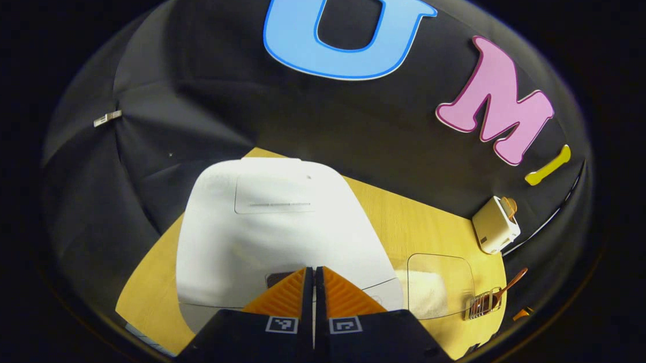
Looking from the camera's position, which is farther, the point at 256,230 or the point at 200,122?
the point at 200,122

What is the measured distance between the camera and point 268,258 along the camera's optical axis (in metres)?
0.16

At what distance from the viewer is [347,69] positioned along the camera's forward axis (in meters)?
0.30

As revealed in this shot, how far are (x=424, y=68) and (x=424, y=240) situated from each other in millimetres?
519

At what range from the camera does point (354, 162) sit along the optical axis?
52.0cm

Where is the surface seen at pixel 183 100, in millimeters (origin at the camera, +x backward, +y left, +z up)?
(-391, 416, 288)

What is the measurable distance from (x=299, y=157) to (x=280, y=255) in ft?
1.43

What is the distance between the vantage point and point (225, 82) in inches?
14.11

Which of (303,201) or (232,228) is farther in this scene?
(303,201)

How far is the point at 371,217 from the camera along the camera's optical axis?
0.51 meters

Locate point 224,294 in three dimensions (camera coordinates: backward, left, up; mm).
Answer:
(-115, 84, -110)

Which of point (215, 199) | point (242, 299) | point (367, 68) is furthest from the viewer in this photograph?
point (367, 68)

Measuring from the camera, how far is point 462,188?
1.552 feet

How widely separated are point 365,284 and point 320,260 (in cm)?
5.6

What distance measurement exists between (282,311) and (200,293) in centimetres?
9.7

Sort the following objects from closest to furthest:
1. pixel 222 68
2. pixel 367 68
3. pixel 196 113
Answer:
pixel 367 68 < pixel 222 68 < pixel 196 113

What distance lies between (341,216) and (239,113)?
42.7 cm

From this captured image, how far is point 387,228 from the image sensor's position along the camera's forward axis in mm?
490

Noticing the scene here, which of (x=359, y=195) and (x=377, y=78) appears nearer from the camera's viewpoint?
(x=377, y=78)

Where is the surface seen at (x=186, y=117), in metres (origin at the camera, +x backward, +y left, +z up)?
(-0.428, 0.422, 0.235)

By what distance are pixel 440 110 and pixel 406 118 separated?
0.08 meters

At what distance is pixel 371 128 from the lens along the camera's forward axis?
1.337 ft

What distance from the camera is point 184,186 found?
564 millimetres
